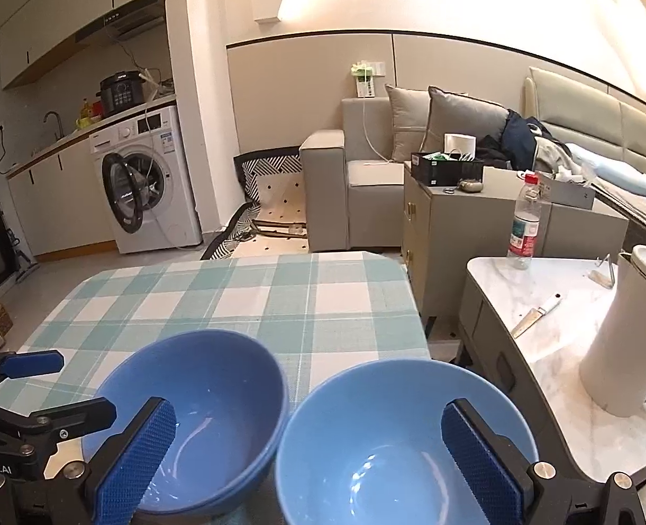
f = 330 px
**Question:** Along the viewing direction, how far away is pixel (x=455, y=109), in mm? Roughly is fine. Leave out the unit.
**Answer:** 1308

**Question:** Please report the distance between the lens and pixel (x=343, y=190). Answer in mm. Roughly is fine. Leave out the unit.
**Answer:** 1379

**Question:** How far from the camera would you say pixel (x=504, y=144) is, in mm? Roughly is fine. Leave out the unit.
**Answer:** 1327

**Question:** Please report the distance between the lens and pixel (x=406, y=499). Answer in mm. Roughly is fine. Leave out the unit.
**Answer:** 190

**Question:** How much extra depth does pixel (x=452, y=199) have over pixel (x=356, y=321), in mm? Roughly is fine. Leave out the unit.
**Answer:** 329

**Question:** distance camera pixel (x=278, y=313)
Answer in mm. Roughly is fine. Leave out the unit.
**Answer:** 441

